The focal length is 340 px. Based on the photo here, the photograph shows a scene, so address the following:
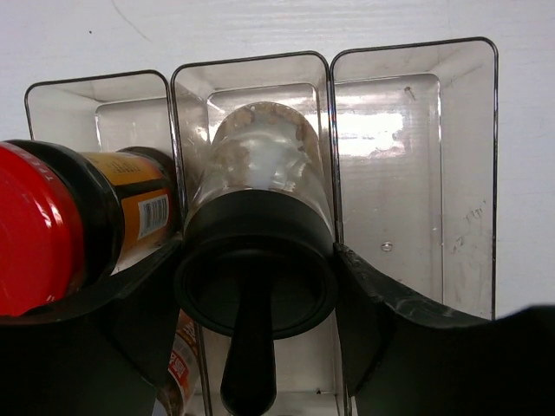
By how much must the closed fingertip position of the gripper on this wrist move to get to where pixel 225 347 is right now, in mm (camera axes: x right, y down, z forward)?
(-28, 85, 103)

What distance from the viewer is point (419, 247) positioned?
0.23 meters

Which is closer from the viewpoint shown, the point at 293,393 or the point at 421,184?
the point at 421,184

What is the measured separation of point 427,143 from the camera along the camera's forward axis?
0.22m

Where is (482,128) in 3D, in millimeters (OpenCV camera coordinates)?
(137, -53, 218)

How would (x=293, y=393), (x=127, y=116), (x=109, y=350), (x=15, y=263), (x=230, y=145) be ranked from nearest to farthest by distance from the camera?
(x=109, y=350) → (x=15, y=263) → (x=230, y=145) → (x=127, y=116) → (x=293, y=393)

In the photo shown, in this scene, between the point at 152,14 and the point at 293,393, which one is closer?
the point at 152,14

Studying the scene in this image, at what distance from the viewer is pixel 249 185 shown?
137 millimetres

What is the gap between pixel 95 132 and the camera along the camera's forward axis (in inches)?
9.34

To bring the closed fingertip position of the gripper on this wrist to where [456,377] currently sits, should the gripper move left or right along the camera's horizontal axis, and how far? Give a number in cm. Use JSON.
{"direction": "right", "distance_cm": 3.5}

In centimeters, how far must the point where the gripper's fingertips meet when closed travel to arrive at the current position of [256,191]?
3.2

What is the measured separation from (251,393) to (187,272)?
0.161 feet

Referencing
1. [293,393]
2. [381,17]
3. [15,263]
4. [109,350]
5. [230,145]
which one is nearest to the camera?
[109,350]

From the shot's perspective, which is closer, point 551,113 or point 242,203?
point 242,203

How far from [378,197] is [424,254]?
51mm

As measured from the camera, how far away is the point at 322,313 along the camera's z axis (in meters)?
0.13

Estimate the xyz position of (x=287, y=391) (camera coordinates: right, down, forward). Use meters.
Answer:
(0.013, 0.137, 0.256)

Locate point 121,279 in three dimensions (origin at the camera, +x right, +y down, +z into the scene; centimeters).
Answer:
(-4.3, 2.0, 9.8)

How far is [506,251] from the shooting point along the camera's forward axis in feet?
0.75

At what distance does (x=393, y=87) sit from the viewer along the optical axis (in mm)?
218

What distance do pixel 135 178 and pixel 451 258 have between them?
0.21 m

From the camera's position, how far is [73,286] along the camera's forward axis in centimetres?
11.2

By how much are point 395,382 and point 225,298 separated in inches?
2.71

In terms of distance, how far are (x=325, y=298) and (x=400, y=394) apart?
5.3 cm

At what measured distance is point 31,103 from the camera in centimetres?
23.7

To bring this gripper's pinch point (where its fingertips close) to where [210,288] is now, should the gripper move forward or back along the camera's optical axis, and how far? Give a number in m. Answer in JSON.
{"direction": "back", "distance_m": 0.027}

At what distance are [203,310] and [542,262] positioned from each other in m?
0.23
